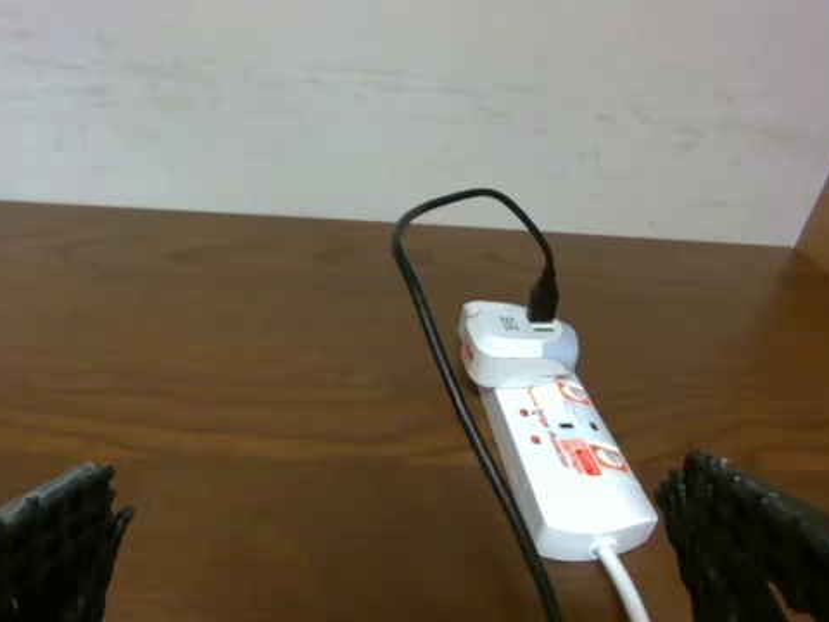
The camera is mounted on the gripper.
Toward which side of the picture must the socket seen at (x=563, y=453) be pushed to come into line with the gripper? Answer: left
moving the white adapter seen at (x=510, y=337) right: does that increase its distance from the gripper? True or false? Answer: true
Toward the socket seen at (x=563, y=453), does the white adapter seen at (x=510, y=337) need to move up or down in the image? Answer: down
